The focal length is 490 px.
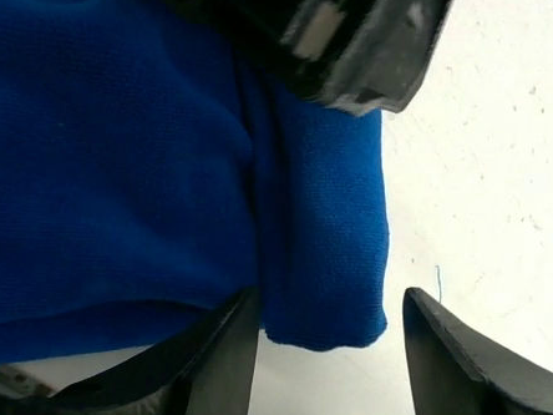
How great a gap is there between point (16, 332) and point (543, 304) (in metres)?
0.29

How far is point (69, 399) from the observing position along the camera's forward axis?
0.228 feet

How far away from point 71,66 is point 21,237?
5.0 centimetres

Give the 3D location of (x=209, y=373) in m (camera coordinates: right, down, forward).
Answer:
(-0.013, 0.032, 0.093)

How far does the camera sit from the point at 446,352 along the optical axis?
0.09 metres

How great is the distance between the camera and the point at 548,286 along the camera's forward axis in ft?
0.98

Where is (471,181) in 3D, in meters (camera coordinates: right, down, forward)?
(0.107, -0.014, 0.259)

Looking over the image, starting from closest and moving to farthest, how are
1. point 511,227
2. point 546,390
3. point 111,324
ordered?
point 546,390 → point 111,324 → point 511,227

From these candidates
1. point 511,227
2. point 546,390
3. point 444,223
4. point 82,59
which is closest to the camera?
point 546,390

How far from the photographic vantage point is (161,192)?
0.16m

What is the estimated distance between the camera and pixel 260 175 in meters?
0.17

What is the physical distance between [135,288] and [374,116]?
101 mm

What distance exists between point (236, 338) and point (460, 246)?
179 mm

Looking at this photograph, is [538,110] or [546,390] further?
[538,110]

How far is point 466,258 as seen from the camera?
0.853 ft

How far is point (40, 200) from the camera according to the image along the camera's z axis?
0.489ft

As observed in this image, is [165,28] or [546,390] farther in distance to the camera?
[165,28]

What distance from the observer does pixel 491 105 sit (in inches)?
10.41

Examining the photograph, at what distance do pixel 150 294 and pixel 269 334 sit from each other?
0.141ft

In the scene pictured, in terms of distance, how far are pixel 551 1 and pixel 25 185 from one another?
29.8 cm

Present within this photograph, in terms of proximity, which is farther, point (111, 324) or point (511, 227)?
point (511, 227)

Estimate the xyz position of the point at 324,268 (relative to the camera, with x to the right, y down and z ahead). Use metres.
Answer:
(0.016, 0.021, 0.163)

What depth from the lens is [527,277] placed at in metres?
0.29
